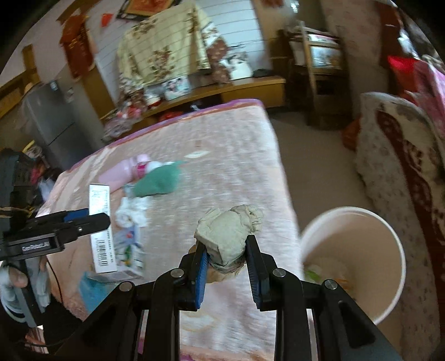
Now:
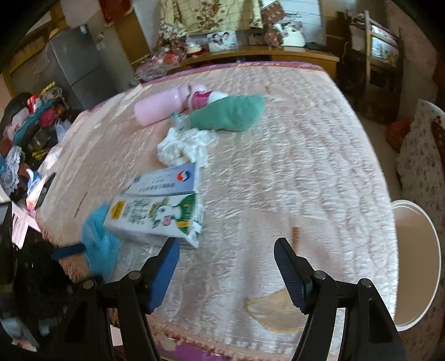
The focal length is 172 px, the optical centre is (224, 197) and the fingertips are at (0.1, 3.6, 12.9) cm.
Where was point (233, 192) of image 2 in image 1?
[161, 241]
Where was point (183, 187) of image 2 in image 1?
[130, 243]
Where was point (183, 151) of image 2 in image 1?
[130, 217]
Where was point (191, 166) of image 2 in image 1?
[134, 227]
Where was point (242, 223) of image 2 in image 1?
[165, 262]
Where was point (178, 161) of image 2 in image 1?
[127, 224]
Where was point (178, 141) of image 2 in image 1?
[126, 210]
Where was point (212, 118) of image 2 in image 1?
[147, 188]
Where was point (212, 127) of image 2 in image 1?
[149, 194]
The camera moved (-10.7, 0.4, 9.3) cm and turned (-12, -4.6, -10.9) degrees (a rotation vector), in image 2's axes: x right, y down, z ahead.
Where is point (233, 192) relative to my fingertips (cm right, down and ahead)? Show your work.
In image 1: (161, 241)
Lens distortion: too large to triangulate
Depth ≈ 20.6 cm
Right of the camera ≈ 1.2 cm
Down from the camera ≈ -0.5 cm
From the fingertips = (right, down, depth) − fingertips = (1.2, -0.5, 20.6) − (0.1, 3.6, 12.9) = (1.1, -4.1, 7.7) cm
Would the fingertips close on that exact spot? no
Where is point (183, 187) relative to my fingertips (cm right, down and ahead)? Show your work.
In image 1: (130, 243)
Lens distortion: too large to triangulate
Depth ≈ 20.0 cm
Right of the camera = (x − centre x) × depth / focal length = (183 − 224) × 20.0 / 172 = -4.8 cm
Down from the camera = (y − centre y) × depth / focal length = (187 − 197) × 20.0 / 172 = -1.2 cm
From the fingertips = (right, down, depth) − fingertips = (-4.8, -1.2, 20.0) − (0.1, 3.6, 12.9) = (-4.9, -4.8, 7.1) cm
Would the fingertips close on that exact spot? no
